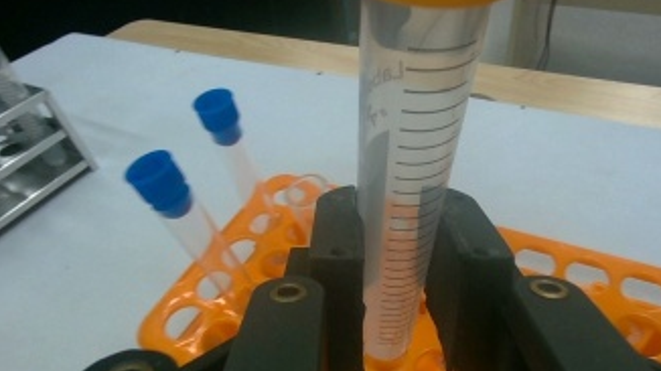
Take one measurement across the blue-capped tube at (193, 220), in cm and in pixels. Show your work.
Actual span ≈ 1.4 cm
Endpoints: (175, 236), (205, 211)
Span in pixels = √((205 − 175)² + (236 − 211)²) = 39 px
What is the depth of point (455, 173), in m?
0.32
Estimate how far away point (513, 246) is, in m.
0.21
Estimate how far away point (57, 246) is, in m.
0.31
